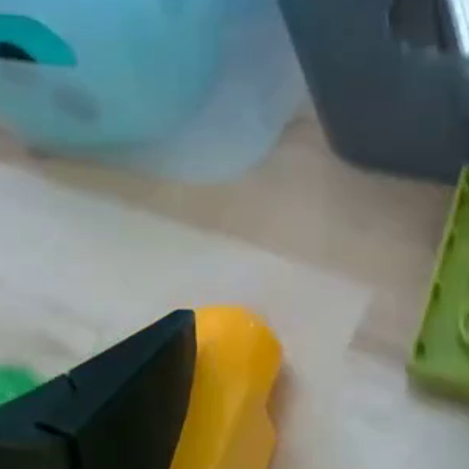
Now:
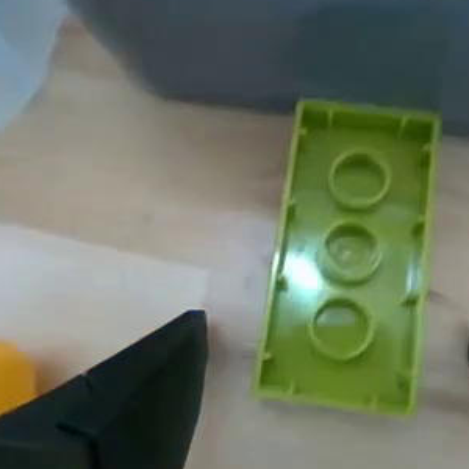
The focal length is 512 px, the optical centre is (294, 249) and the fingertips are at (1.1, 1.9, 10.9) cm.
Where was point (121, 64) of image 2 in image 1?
[325, 135]
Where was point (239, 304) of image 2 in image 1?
[399, 312]
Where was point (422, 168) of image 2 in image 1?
out of view
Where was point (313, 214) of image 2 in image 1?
out of view
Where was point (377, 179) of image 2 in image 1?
out of view
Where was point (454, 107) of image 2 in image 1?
out of view
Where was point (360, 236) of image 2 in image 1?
out of view
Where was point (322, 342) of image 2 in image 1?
out of view
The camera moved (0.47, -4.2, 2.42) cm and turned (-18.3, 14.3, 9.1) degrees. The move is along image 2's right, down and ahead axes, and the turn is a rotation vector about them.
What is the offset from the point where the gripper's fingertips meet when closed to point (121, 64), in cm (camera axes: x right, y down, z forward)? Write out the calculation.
Match in image 1: (325, 135)
Lens distortion: small
Corrected for the turn = (325, 135) rotated by (18.3, -14.3, -9.1) degrees = (154, -55)
Shift in y = -55 - 64 = -119 px
Pixels from centre = -55 - 249 = -304 px
Depth = (focal length * move down - pixels from centre * move ahead) / shift = (512 * (-4.2) - (-304) * 2.42) / (-119) = (-2150.4 - (-735.68)) / (-119) = -1414.72 / (-119) = 11.9 cm
Right of the camera = (x - centre x) * depth / focal length = (121 - 294) * 11.9 / 512 = -4.0 cm
Down from the camera = (y - centre y) * depth / focal length = (64 - 249) * 11.9 / 512 = -4.3 cm
Offset = (right, down, depth) - fingertips = (-4.0, -4.3, 11.9) - (1.1, 1.9, 10.9) = (-5.1, -6.2, 1.0) cm
Is that point where the fingertips would close? no
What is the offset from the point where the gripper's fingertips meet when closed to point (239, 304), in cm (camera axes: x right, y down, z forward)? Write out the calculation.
Match in image 1: (399, 312)
Lens distortion: small
Corrected for the turn = (399, 312) rotated by (18.3, -14.3, -9.1) degrees = (265, 140)
Shift in y = 140 - 304 = -164 px
Pixels from centre = 140 - 249 = -109 px
Depth = (focal length * move down - pixels from centre * move ahead) / shift = (512 * (-4.2) - (-109) * 2.42) / (-164) = (-2150.4 - (-263.78)) / (-164) = -1886.62 / (-164) = 11.5 cm
Right of the camera = (x - centre x) * depth / focal length = (239 - 294) * 11.5 / 512 = -1.2 cm
Down from the camera = (y - centre y) * depth / focal length = (304 - 249) * 11.5 / 512 = 1.2 cm
Offset = (right, down, depth) - fingertips = (-1.2, 1.2, 11.5) - (1.1, 1.9, 10.9) = (-2.3, -0.7, 0.6) cm
Is that point where the fingertips would close? maybe
